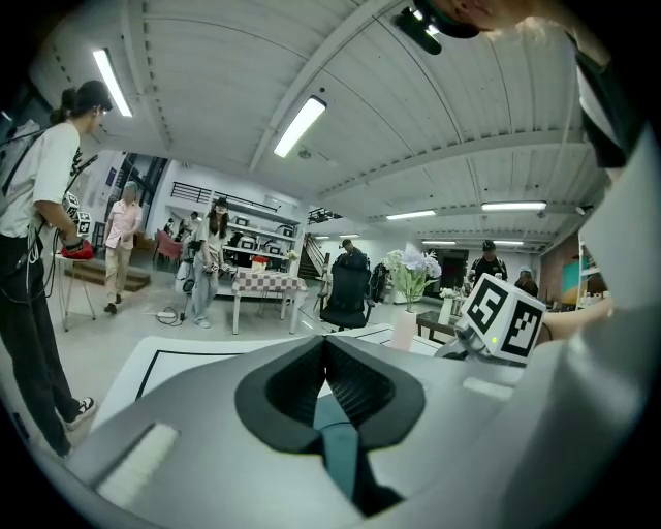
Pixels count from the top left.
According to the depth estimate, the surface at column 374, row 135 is 1.84 metres from the camera.
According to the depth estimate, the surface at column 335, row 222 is 4.95 metres from the camera.
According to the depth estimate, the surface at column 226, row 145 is 2.26 metres from the camera.
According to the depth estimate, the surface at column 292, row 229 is 3.41 metres from the camera.
